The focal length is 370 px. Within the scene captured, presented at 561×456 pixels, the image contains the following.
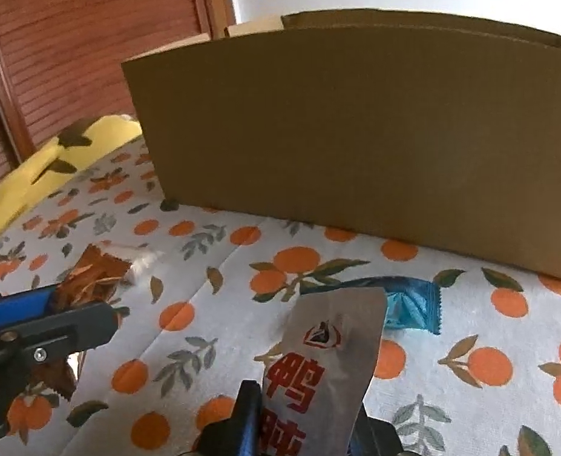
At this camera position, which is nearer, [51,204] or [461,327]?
[461,327]

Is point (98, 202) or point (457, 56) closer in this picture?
point (457, 56)

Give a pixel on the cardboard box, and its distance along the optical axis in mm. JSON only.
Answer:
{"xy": [384, 135], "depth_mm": 177}

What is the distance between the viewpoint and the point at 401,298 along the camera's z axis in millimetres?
153

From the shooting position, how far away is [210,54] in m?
0.192

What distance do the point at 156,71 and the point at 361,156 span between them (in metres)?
0.139

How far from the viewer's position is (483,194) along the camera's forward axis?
0.548 feet

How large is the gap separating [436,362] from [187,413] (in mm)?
110

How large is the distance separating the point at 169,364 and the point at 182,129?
15.2 centimetres

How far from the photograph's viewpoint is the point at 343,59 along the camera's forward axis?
6.36 inches

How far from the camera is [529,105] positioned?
130 mm

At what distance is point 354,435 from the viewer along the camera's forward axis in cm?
8.1

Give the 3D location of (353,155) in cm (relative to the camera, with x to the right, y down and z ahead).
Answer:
(3.8, -3.9, 19.3)

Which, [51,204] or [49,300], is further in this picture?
[51,204]

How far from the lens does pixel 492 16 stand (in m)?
1.383

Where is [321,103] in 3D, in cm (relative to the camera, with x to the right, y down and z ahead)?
(2.0, -6.4, 18.2)

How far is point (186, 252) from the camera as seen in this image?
23.6cm

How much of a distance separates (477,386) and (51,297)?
0.187 meters
